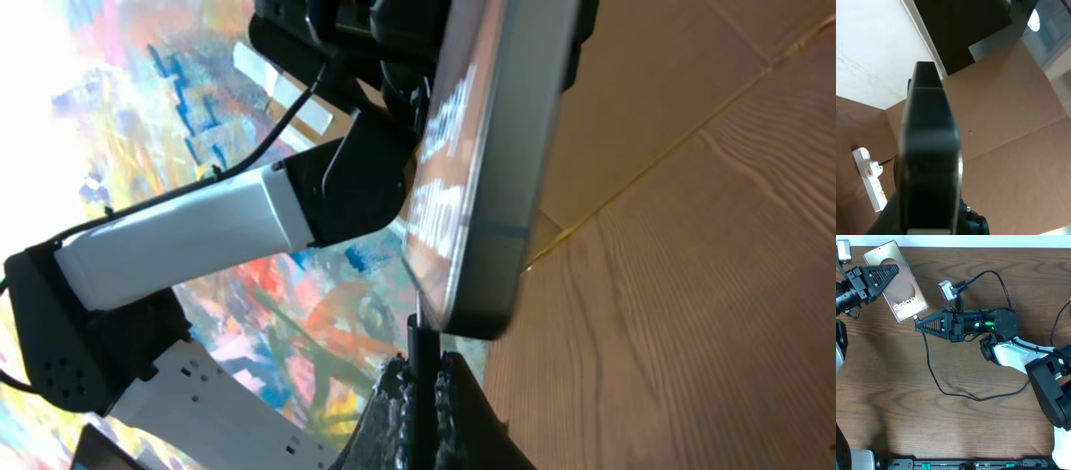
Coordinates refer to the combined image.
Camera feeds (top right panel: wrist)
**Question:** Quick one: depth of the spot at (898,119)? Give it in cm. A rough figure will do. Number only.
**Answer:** 111

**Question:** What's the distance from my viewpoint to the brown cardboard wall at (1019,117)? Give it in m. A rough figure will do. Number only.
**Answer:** 1.00

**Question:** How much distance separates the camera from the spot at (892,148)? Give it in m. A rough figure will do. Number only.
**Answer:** 0.99

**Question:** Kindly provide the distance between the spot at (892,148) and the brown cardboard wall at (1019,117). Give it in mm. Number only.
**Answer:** 603

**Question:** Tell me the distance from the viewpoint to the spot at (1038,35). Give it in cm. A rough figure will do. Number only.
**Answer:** 292

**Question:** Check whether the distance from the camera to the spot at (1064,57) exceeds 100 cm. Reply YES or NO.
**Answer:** YES.

